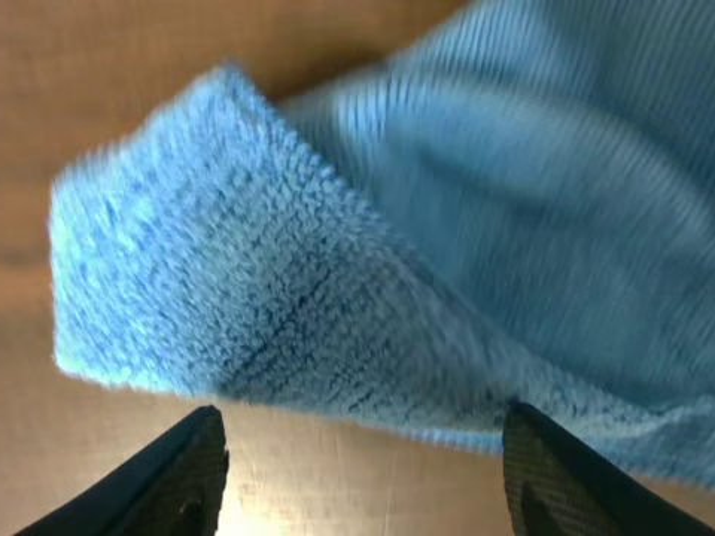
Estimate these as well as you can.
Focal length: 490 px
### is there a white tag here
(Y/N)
N

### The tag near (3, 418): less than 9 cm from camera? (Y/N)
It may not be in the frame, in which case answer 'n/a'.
n/a

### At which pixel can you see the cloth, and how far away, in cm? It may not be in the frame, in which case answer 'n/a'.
(481, 253), 13 cm

